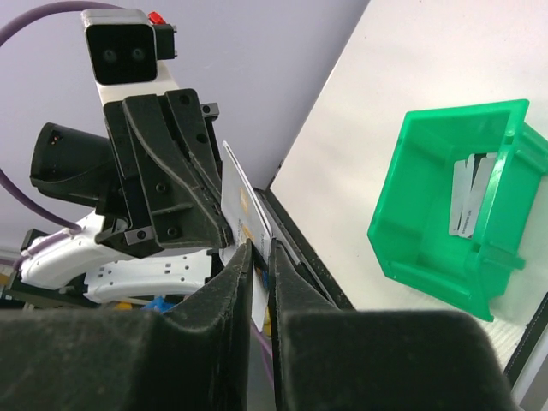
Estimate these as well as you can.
Prompt: Fingertip proximity: the card or the green bin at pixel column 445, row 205?
Response: the card

